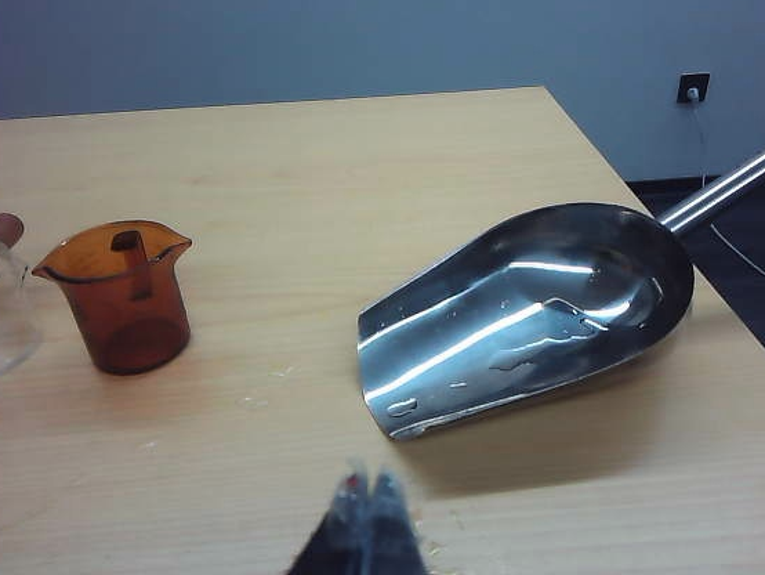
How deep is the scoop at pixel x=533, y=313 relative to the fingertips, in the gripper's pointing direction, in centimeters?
Roughly 19.7cm.
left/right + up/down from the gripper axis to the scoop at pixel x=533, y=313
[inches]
Move 2.3in right and 4.7in down.
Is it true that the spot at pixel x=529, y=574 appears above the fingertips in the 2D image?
No.
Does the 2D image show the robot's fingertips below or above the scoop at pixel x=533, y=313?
The robot's fingertips appear below the scoop at pixel x=533, y=313 in the 2D image.
